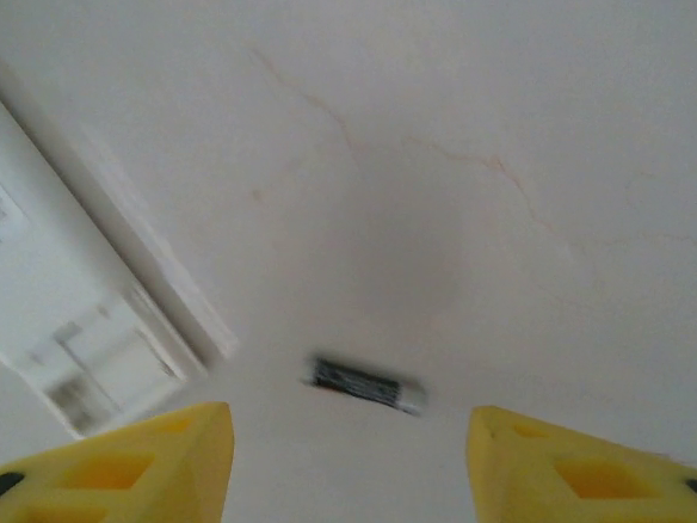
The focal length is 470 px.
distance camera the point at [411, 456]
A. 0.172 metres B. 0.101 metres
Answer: A
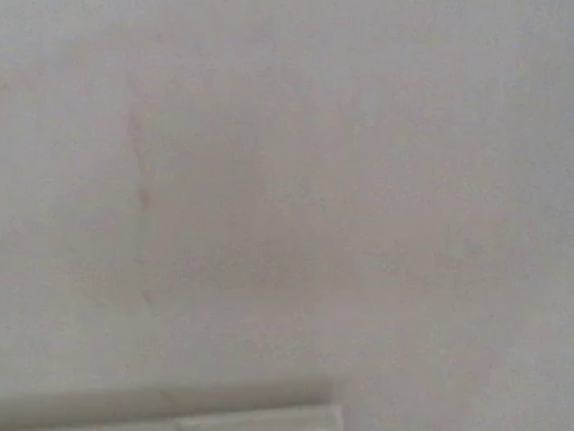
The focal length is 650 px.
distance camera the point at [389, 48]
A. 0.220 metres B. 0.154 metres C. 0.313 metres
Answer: B
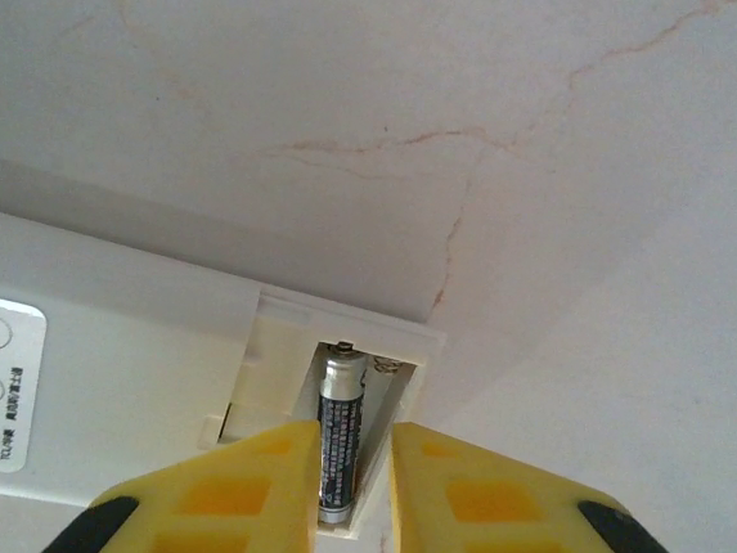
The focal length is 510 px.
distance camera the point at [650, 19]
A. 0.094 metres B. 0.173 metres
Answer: A
